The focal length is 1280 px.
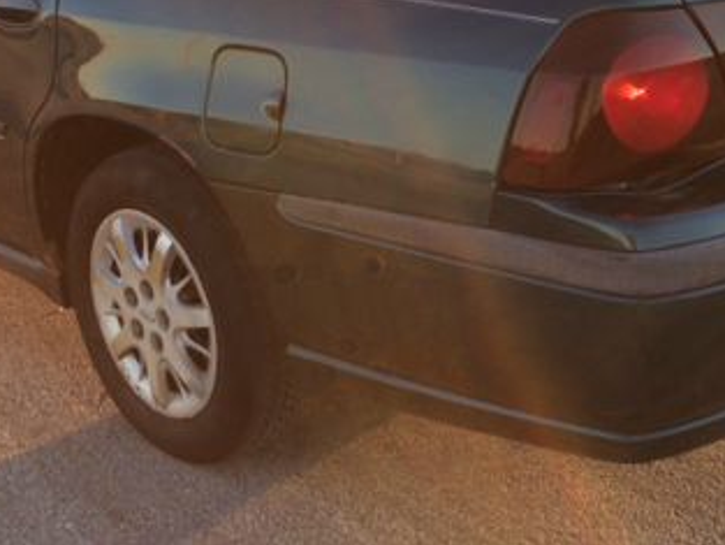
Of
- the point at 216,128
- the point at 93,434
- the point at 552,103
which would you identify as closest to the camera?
the point at 552,103

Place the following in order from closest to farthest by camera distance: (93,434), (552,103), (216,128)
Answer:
1. (552,103)
2. (216,128)
3. (93,434)

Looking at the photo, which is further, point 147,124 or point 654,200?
point 147,124

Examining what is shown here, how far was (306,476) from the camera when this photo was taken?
9.80ft

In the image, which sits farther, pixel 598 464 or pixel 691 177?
pixel 598 464

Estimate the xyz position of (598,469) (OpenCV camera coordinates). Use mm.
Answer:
(533, 443, 2974)

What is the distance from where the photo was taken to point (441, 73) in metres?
2.22

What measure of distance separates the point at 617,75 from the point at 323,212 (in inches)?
24.4

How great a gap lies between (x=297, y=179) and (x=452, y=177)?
353 mm

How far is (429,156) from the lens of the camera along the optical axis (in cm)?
225

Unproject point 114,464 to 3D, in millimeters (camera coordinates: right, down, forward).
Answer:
(-590, 456, 3068)

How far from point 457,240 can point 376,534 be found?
81cm

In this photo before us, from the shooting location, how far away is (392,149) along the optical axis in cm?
230

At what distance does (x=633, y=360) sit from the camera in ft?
7.12

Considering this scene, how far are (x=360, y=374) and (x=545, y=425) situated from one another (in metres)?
0.40

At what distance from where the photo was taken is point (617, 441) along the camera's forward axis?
2.27 m

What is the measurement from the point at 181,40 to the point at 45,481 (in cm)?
109

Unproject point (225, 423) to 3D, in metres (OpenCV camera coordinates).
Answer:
(-0.31, 0.34, 2.90)

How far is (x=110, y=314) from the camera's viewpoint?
313 centimetres

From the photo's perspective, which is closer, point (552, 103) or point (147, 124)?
point (552, 103)

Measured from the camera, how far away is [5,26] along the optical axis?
10.1 feet

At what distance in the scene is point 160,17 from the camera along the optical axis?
2.68 m

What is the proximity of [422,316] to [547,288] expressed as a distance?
276mm
